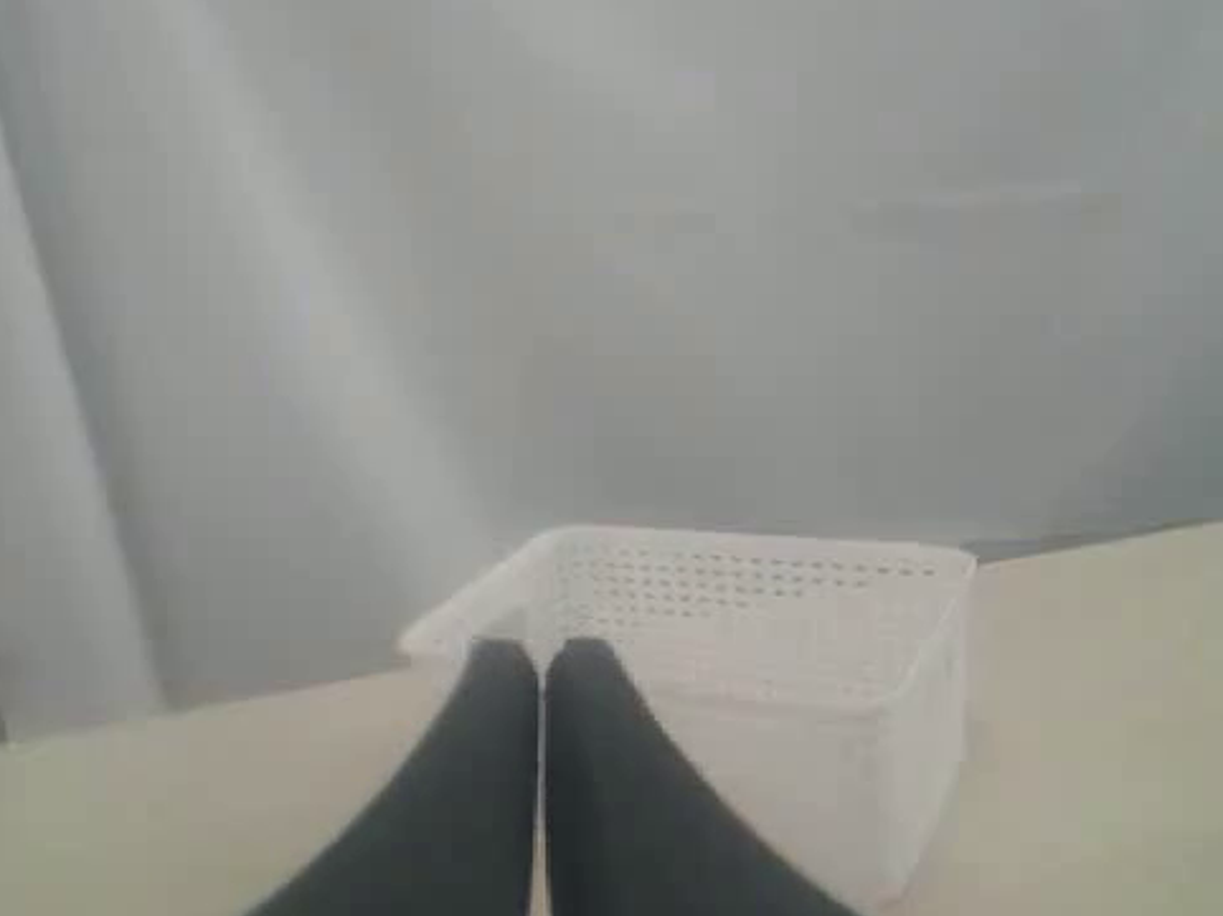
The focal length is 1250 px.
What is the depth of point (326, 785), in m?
0.634
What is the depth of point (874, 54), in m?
0.957
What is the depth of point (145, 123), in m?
0.842
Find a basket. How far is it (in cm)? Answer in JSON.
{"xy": [754, 630], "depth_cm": 64.2}
